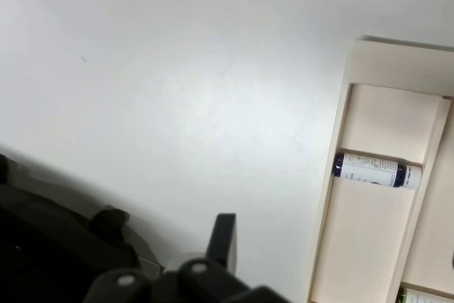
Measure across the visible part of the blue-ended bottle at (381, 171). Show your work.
True size ≈ 8.1 cm
Endpoints: (333, 163), (420, 179)
Size in pixels = √((420 - 333)² + (179 - 163)²) = 88 px
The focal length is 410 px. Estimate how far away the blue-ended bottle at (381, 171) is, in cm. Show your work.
Distance = focal length × true size / size in pixels = 410 × 8.1 / 88 = 37.7 cm
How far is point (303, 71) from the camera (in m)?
0.393
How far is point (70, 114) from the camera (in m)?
0.465
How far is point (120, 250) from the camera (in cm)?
46.2
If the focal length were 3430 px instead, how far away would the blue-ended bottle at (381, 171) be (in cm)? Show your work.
Distance = focal length × true size / size in pixels = 3430 × 8.1 / 88 = 315.7 cm
